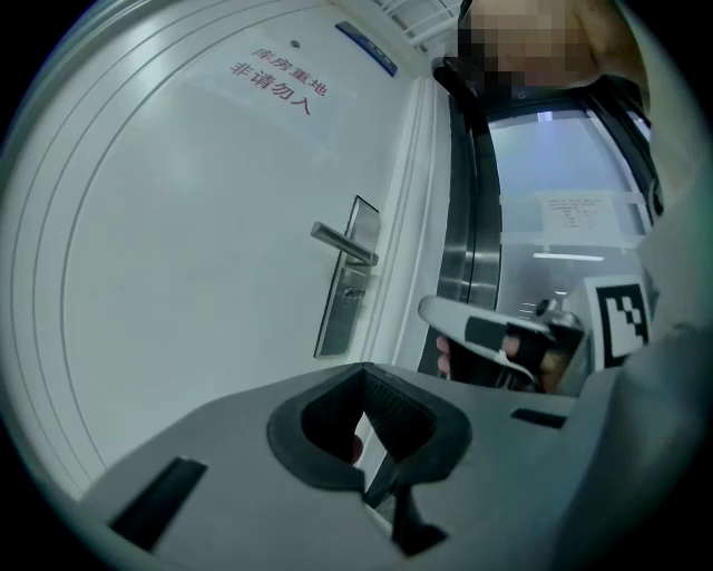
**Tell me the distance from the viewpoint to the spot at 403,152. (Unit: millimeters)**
Roughly 405 mm

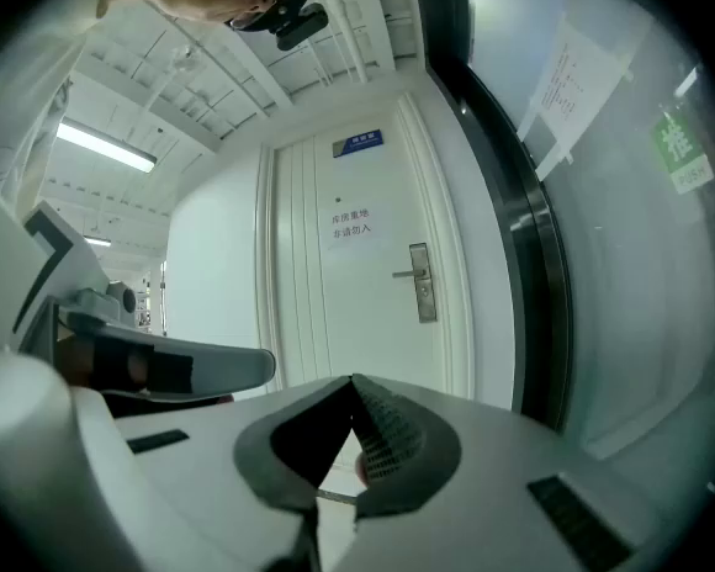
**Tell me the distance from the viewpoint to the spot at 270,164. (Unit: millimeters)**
Roughly 1080 mm

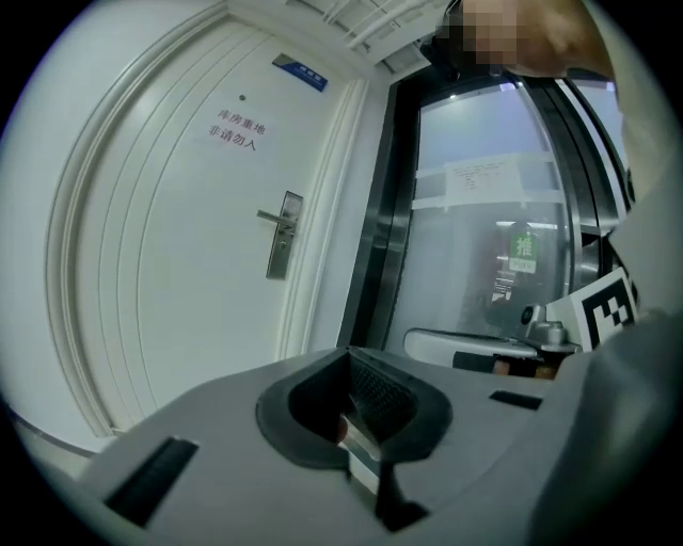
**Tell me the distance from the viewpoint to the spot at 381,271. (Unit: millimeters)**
Roughly 793 mm

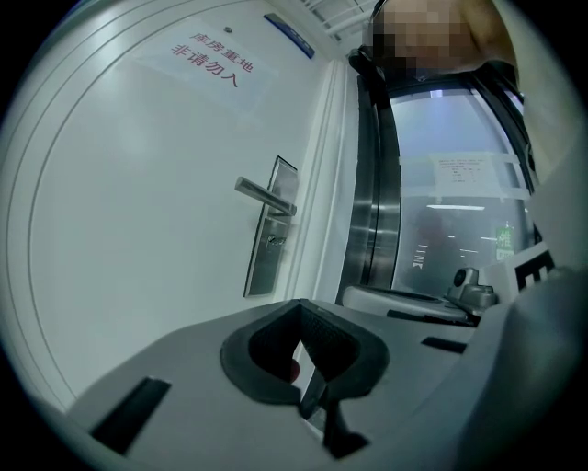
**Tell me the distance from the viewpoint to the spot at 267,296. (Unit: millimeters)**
Roughly 313 mm

